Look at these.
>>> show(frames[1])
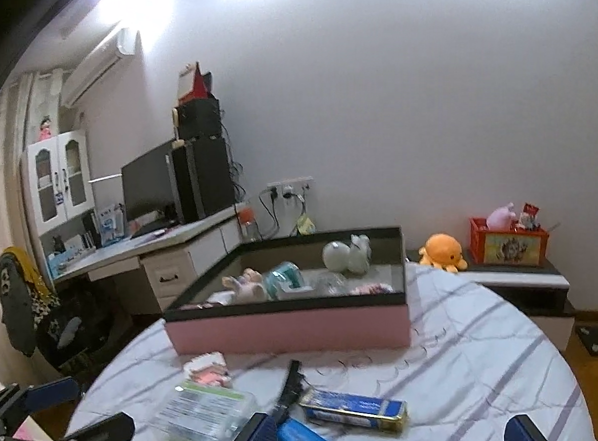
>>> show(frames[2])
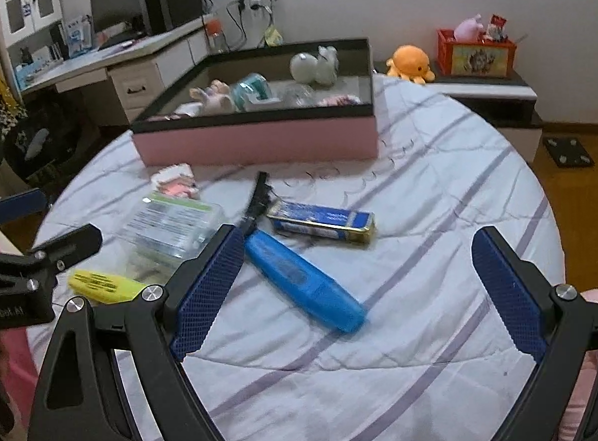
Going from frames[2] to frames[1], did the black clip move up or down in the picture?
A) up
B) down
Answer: B) down
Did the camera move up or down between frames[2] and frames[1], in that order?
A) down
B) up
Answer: B) up
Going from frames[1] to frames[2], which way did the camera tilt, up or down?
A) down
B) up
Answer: A) down
